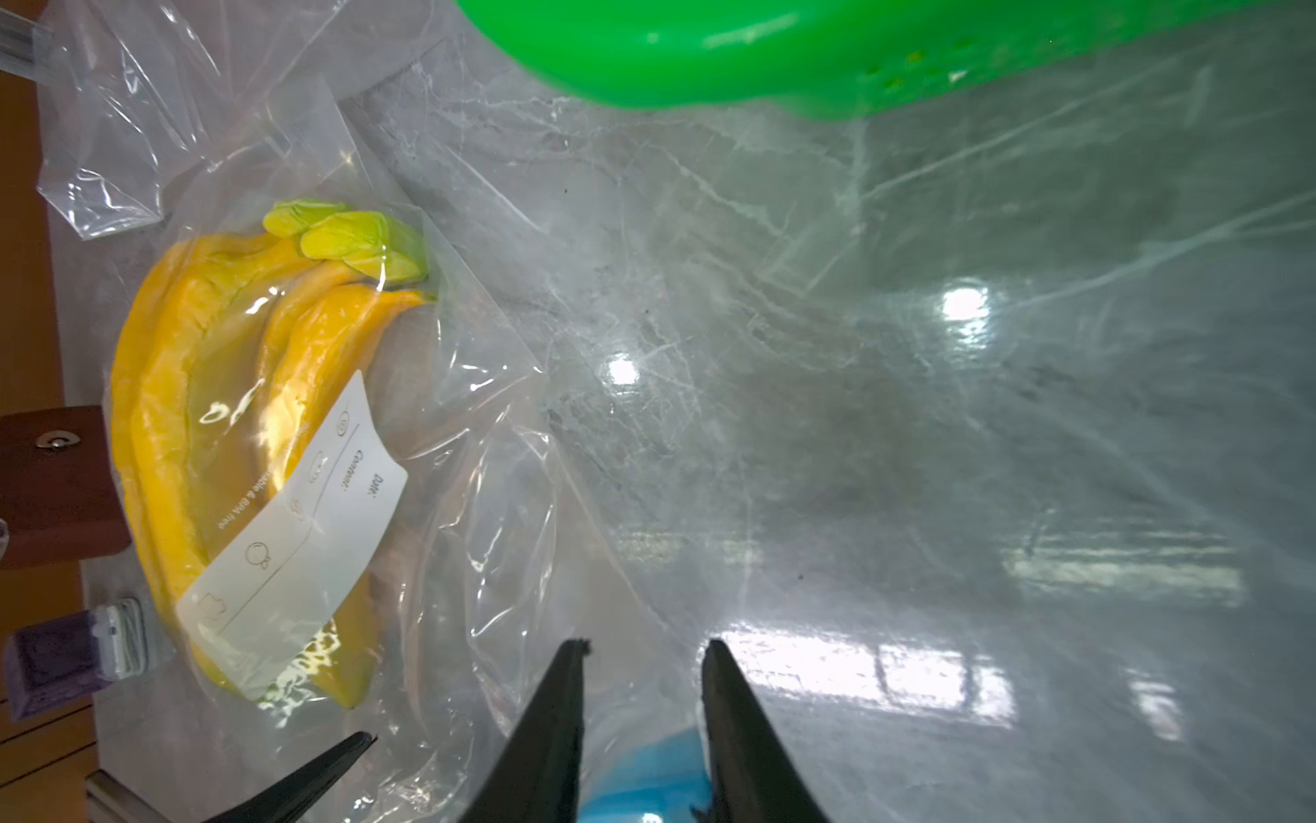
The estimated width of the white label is 0.043m.
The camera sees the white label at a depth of 0.181m.
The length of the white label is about 0.103m.
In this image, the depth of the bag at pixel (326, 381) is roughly 0.186m.
